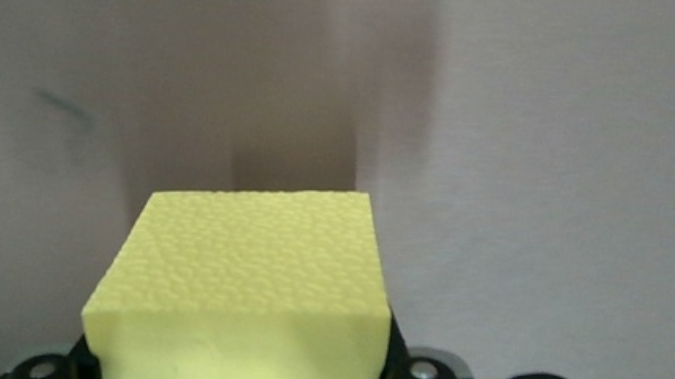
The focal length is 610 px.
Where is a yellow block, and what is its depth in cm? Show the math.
Location: (238, 315)
Endpoints: (87, 334), (387, 334)
Size in the image = 387 - 87 = 300 px
Physical size ≈ 5.9 cm
Depth = focal length · physical size / size in the image = 610 · 5.9 / 300 = 12.0 cm
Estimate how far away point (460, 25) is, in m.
0.170
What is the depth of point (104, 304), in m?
0.119
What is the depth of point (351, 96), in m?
0.177
